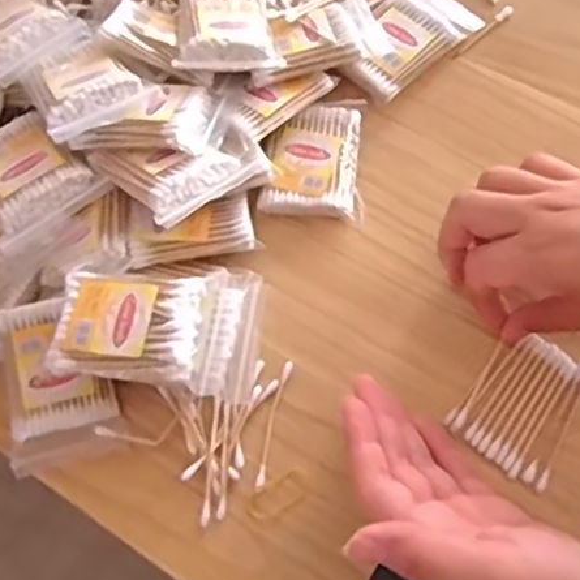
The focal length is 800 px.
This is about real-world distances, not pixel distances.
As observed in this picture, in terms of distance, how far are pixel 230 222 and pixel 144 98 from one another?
88 millimetres

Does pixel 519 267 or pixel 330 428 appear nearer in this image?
pixel 519 267

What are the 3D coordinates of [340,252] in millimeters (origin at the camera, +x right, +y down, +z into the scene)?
(33, -25, 494)

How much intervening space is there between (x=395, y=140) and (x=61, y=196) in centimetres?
20.6

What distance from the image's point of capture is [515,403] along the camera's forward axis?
44.6 cm

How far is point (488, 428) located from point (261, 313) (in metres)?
0.146

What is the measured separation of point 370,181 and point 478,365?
5.28 inches

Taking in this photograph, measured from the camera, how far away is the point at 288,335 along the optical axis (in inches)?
18.88

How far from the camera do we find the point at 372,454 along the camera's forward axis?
408 mm

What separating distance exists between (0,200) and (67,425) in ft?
0.434

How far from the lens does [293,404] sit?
0.468 meters

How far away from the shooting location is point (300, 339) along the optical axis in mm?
479

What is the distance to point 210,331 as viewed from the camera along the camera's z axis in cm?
45.2

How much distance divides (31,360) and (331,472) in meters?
0.177

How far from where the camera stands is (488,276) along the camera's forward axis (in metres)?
0.428

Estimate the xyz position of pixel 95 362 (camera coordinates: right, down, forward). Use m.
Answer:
(-0.100, 0.036, 0.445)

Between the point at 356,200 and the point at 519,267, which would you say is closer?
the point at 519,267

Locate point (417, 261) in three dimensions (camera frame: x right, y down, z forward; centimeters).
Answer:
(7.9, -1.8, 48.1)

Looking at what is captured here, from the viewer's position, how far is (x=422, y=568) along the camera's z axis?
34.4cm

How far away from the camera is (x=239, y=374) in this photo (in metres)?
0.462
